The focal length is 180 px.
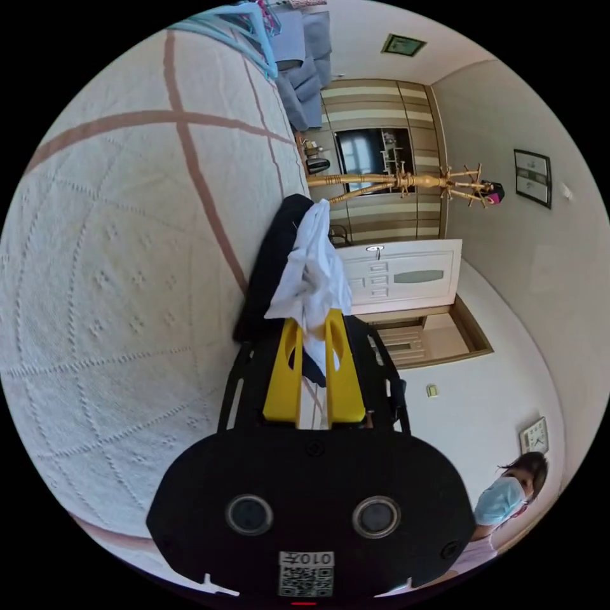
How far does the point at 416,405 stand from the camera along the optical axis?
107.6 centimetres

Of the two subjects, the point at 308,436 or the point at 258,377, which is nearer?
the point at 308,436

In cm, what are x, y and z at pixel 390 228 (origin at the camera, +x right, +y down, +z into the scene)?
(154.6, -156.1, 294.2)

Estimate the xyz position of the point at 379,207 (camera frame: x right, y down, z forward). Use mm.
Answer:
(1266, -1862, 2735)

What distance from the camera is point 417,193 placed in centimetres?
241.3

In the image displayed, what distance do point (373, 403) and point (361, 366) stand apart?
19mm

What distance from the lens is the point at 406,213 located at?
270.5 centimetres

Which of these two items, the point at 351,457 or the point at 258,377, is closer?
the point at 351,457

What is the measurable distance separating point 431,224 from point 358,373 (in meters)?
3.955

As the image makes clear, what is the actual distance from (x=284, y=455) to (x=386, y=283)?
218.9 centimetres

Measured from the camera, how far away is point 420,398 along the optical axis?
1.115 meters

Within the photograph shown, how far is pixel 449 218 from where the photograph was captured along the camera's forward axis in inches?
90.20

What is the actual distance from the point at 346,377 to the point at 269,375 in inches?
1.37

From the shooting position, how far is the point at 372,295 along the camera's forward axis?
2097 millimetres

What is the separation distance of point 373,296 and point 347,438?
2211mm

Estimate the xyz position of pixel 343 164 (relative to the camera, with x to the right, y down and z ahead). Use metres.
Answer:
(0.584, -2.455, 2.342)

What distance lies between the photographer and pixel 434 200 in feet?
7.894

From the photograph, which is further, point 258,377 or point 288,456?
point 258,377

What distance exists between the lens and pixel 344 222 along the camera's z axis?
2932 mm

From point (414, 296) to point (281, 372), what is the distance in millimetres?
2375

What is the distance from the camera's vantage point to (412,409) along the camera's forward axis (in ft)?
3.482
